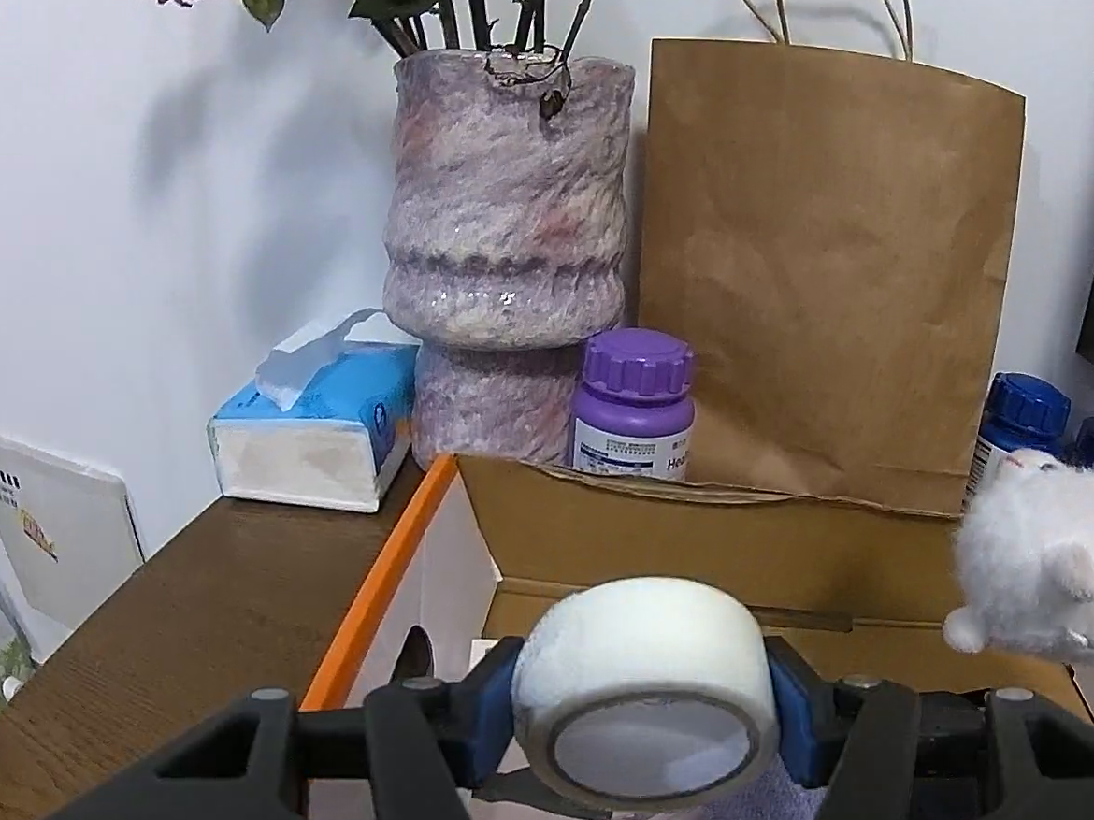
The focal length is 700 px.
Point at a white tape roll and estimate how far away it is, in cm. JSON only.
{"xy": [650, 687], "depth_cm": 11.4}
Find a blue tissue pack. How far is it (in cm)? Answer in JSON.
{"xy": [312, 426], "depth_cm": 33.3}
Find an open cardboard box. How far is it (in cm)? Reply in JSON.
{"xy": [650, 530], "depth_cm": 30.0}
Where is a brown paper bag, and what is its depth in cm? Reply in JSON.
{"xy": [827, 277], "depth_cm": 33.3}
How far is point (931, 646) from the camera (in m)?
0.310
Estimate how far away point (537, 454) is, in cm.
37.9
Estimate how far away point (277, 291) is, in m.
0.475
